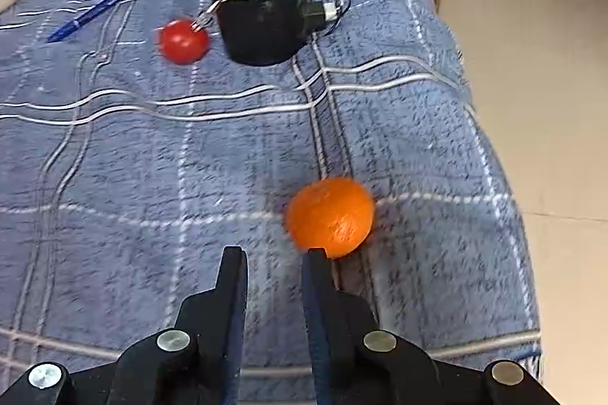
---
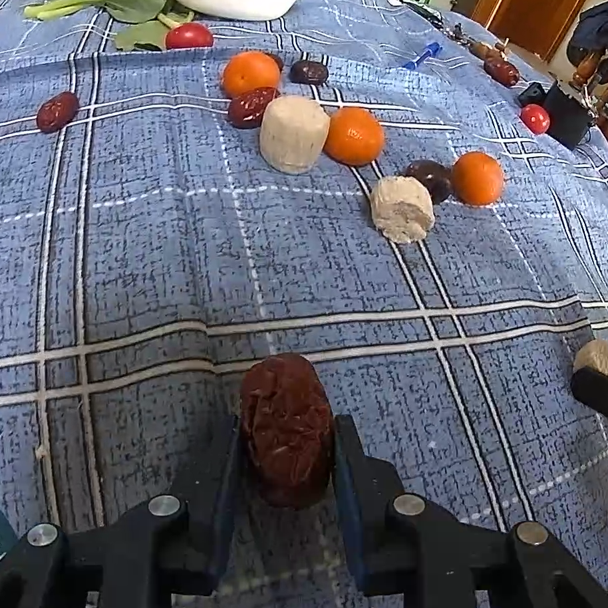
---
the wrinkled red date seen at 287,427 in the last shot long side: 4 centimetres
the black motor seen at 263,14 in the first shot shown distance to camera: 23 centimetres
